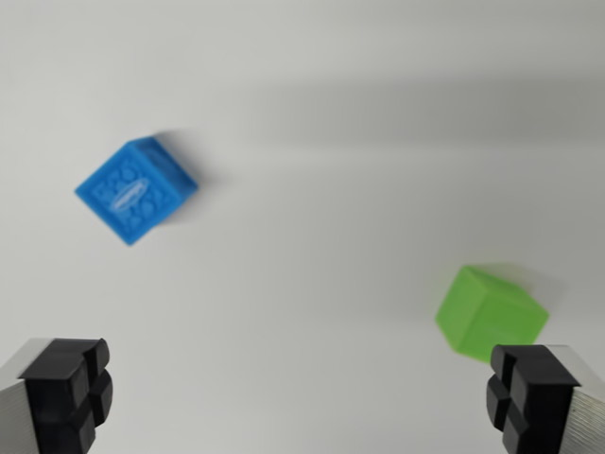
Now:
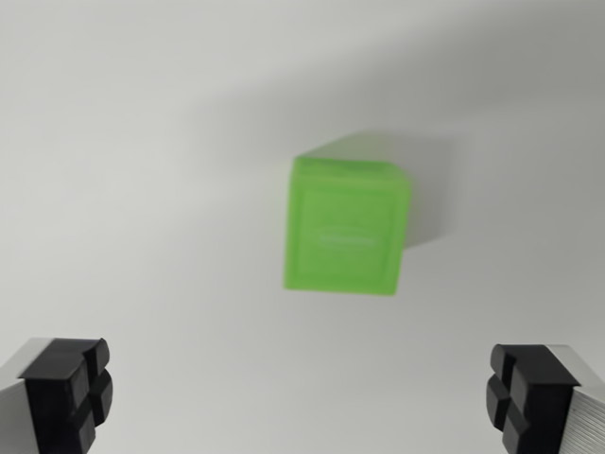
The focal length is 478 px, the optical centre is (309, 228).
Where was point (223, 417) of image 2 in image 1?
[347, 408]
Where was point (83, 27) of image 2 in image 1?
[375, 154]
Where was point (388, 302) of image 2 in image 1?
[482, 365]
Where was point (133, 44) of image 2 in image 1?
[399, 173]
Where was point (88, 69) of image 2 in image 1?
[366, 177]
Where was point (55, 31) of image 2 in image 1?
[357, 151]
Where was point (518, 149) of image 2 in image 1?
[591, 299]
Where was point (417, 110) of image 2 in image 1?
[544, 259]
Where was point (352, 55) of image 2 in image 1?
[520, 218]
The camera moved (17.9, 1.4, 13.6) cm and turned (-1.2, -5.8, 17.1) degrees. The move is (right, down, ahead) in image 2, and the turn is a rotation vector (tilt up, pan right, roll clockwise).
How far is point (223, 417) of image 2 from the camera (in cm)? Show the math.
Match in image 1: (347, 408)
Lens distortion: small
Without the rotation = (347, 408) rotated by (1.2, 5.8, -17.1) degrees = (446, 374)
Shift in x = 446 - 223 = 223 px
Pixels from centre = 446 - 309 = 137 px
Depth = (focal length · move right - pixels from centre · move ahead) / shift = (478 · 17.9 - 137 · 13.6) / 223 = (8556.2 - 1863.2) / 223 = 6693 / 223 = 30.0 cm
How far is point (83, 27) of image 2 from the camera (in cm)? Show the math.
Match in image 1: (375, 154)
Lens distortion: small
Without the rotation = (375, 154) rotated by (1.2, 5.8, -17.1) degrees = (398, 119)
Shift in x = 398 - 83 = 315 px
Pixels from centre = 398 - 309 = 89 px
Depth = (focal length · move right - pixels from centre · move ahead) / shift = (478 · 17.9 - 89 · 13.6) / 315 = (8556.2 - 1210.4) / 315 = 7345.8 / 315 = 23.3 cm
